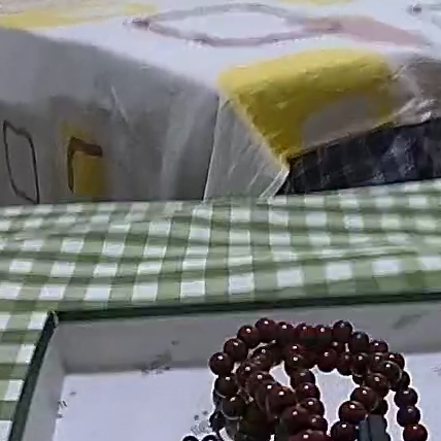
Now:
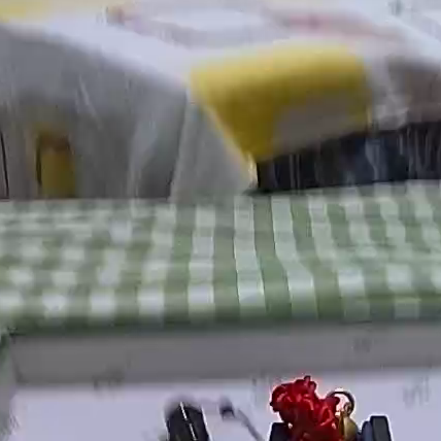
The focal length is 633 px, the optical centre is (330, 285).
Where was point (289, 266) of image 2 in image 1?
[325, 256]
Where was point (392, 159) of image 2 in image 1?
[417, 154]
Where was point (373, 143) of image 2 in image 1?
[399, 140]
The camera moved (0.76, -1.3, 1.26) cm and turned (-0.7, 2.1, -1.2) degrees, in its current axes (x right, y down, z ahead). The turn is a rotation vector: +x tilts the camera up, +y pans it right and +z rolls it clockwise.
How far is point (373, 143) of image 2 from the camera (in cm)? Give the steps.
Match in image 1: (399, 140)
Lens distortion: small
Corrected for the turn = (399, 140) rotated by (0.7, -2.1, 1.2) degrees = (379, 134)
Shift in y = 134 - 143 = -9 px, too small to triangulate
Estimated depth ~ 67.8 cm
